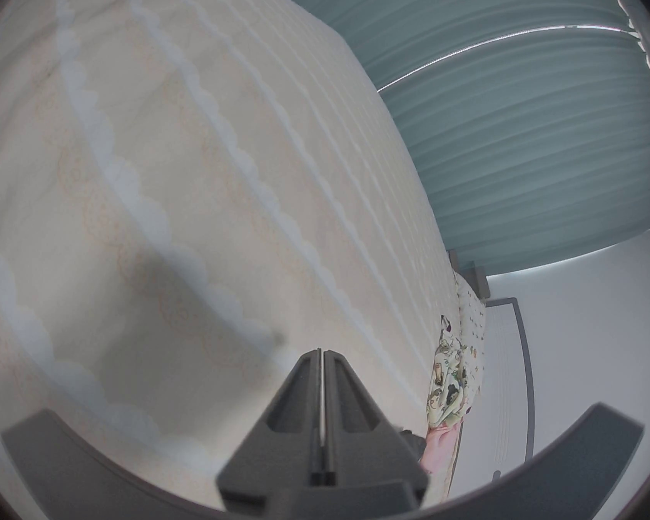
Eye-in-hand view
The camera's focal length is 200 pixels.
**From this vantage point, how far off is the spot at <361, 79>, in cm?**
Approx. 56.9 cm

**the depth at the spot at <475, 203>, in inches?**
Approx. 47.2 in

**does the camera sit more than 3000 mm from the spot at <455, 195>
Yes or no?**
No

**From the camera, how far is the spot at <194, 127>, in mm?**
Approx. 98 mm

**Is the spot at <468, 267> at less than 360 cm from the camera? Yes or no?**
Yes

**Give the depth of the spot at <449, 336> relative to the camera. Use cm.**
Approx. 56.1 cm

